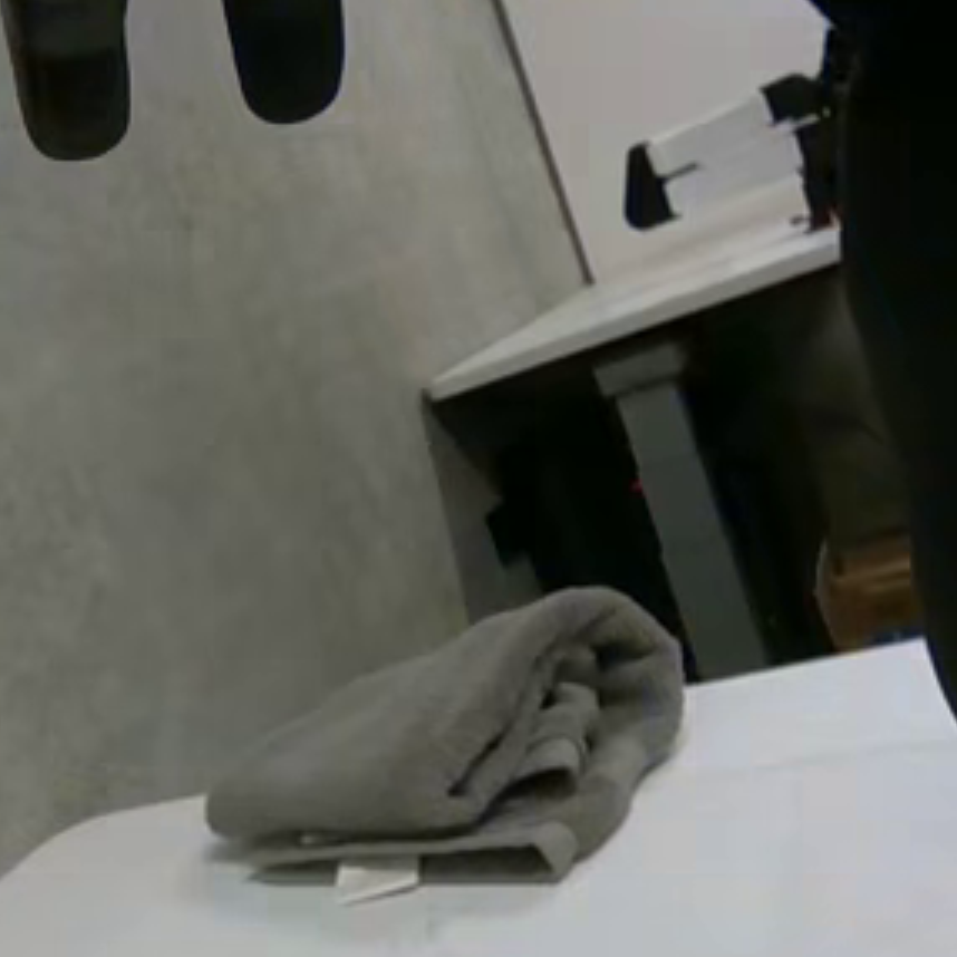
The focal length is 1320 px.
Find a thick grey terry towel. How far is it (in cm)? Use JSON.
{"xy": [496, 754], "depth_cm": 61.9}
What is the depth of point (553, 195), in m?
2.688
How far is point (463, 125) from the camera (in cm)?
225.1
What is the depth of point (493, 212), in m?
2.290
